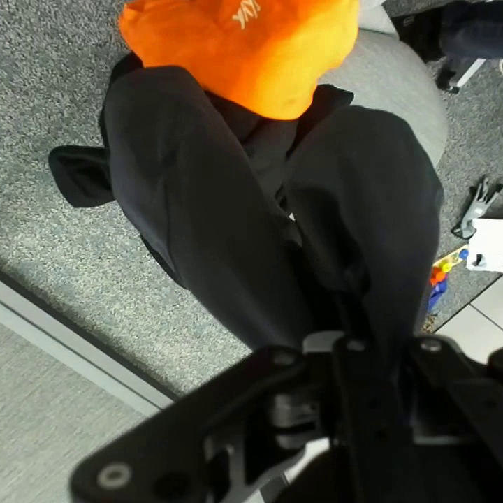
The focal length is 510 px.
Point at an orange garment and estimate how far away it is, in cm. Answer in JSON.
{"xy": [258, 47], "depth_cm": 43.4}
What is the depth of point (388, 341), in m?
0.141
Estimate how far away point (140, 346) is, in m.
1.492
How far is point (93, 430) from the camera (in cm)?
151.9
